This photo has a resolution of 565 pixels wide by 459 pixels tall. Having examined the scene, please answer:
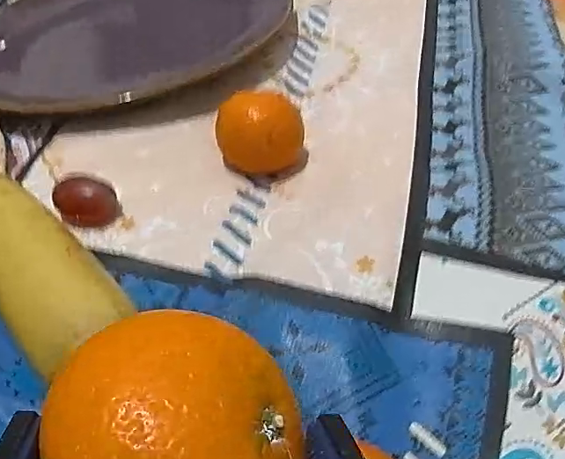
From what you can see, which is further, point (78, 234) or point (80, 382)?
point (78, 234)

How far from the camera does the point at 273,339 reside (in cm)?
17.6

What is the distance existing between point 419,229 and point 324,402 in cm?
7.8

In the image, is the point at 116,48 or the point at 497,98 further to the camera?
the point at 116,48

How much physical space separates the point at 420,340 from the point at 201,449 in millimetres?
105

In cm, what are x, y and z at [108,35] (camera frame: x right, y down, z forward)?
(-9.9, -11.9, 30.2)

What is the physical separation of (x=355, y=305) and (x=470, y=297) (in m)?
0.04

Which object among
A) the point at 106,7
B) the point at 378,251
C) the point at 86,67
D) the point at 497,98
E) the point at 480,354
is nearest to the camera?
the point at 480,354

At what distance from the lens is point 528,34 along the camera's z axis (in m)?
0.29

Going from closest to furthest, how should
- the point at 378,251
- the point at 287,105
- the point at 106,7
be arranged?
the point at 378,251, the point at 287,105, the point at 106,7

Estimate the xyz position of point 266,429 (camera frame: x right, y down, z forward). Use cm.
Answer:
(-0.2, 3.8, 10.0)

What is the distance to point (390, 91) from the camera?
26.2 cm

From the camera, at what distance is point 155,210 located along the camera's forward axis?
0.21 m

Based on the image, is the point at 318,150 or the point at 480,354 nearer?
the point at 480,354

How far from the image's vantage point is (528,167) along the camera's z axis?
0.23 metres

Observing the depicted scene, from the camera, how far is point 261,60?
284 mm

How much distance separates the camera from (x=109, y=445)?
0.292 feet

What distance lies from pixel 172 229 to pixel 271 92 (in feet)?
0.24

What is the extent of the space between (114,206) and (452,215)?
0.13 m

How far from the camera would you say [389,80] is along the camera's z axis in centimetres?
26.7

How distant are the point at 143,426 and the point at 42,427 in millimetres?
26

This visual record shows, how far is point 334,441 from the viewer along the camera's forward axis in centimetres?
10.1

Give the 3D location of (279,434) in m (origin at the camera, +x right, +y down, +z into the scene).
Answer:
(0.000, 0.040, 0.103)
